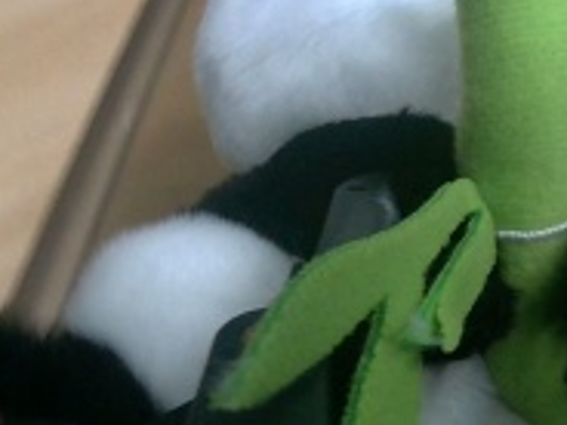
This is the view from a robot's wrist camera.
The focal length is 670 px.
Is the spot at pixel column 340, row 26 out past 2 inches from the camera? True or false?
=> True
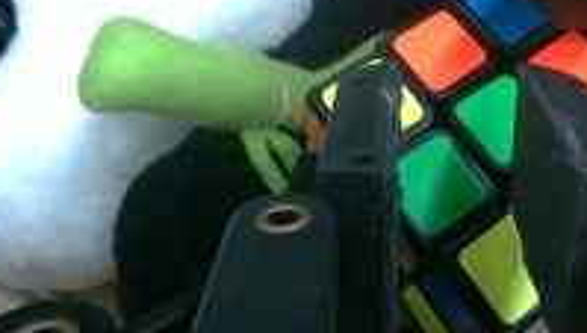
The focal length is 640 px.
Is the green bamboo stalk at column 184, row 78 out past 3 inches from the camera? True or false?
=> True
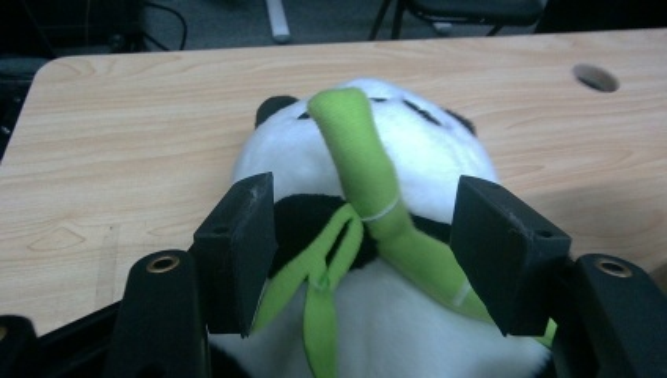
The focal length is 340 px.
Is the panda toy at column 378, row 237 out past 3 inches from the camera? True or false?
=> True
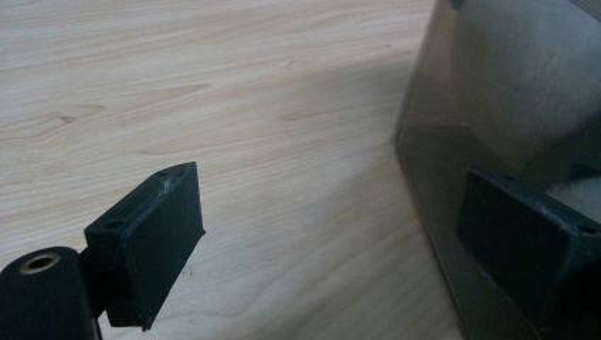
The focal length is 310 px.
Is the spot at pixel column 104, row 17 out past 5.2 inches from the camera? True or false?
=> True
